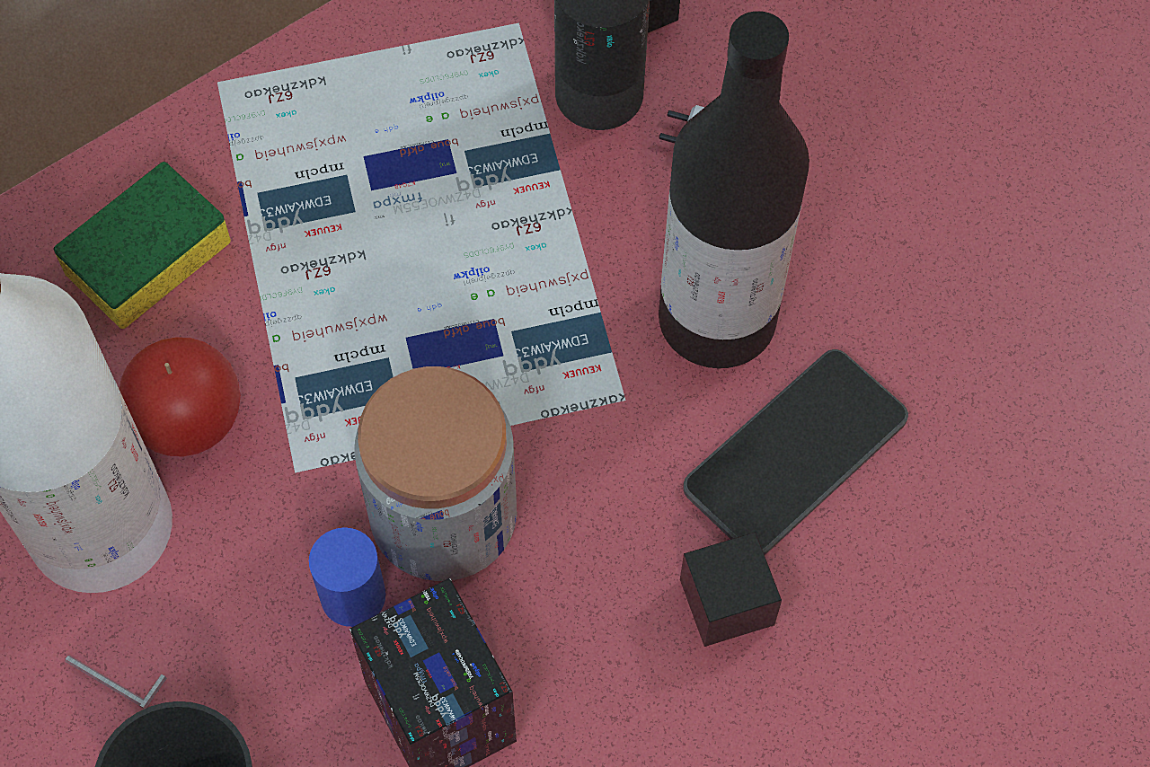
closest between the sponge at (143, 244) and the box at (436, 680): the box
closest between the surface at (816, 189) and the surface at (331, 533): the surface at (331, 533)
closest between the surface at (321, 266) and the surface at (681, 156): the surface at (681, 156)
measured depth of the hex key at (116, 685): 116.0 cm
the surface at (446, 373) depth estimate: 111.7 cm
the surface at (681, 156) ↔ the sponge at (143, 244) distance: 36.9 cm
the surface at (418, 705) depth value: 105.8 cm
